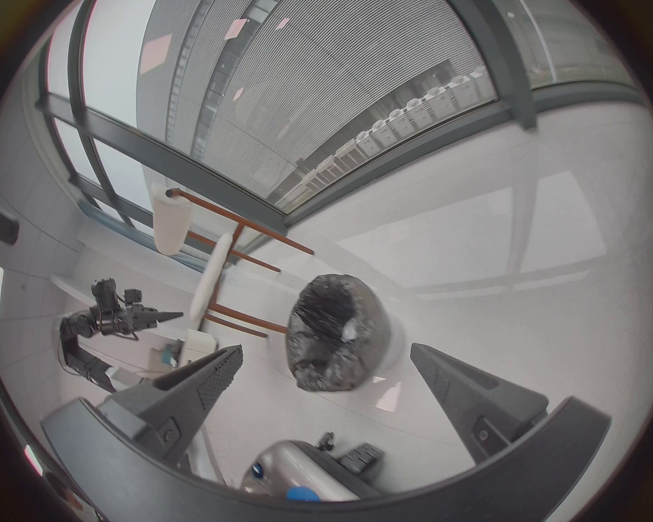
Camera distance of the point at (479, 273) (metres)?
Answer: Approximately 0.335 m.
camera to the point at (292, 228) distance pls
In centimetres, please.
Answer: Close to 120.2 cm.
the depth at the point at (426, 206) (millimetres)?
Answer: Around 509 mm.
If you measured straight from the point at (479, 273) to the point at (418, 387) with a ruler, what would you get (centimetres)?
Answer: It's about 30.5 cm.
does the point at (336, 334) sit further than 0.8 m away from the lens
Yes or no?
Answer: No
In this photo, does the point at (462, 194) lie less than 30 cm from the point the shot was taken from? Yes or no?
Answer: No
